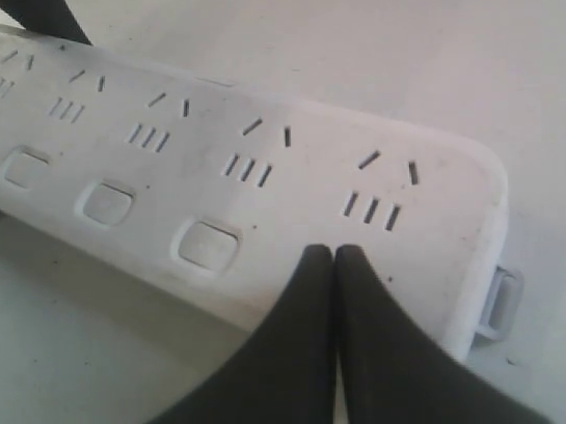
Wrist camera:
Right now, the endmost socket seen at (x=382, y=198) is 0.027 m from the gripper tips.
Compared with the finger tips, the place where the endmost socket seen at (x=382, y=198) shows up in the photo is higher.
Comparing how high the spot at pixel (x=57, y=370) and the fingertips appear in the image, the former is lower.
